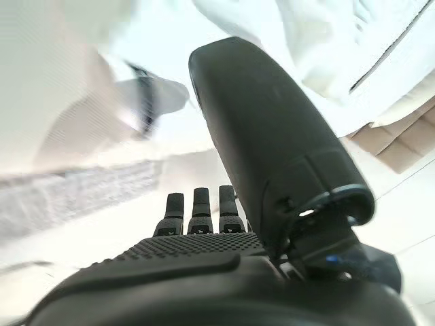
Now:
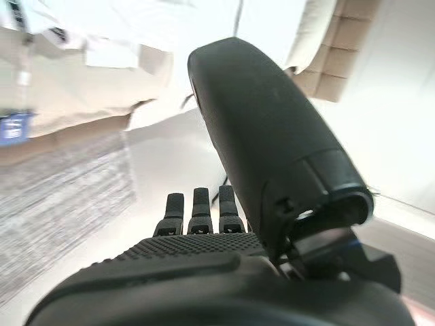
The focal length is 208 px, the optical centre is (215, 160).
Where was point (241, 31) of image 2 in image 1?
[353, 108]
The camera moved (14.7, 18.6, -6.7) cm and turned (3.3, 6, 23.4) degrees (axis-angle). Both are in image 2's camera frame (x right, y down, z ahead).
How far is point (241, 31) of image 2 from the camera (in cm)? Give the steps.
In image 1: (353, 108)
Lens distortion: small
Corrected for the turn = (353, 108) rotated by (-3.3, -6, -23.4) degrees = (295, 80)
Parallax in x = 295 − 241 = 54 px
Pixels from centre = 295 − 215 = 80 px
Depth = (focal length × move right − pixels from centre × move ahead) ÷ parallax = (208 × 14.7 − 80 × (-6.7)) ÷ 54 = (3057.6 − (-536)) ÷ 54 = 3593.6 ÷ 54 = 66.5 cm
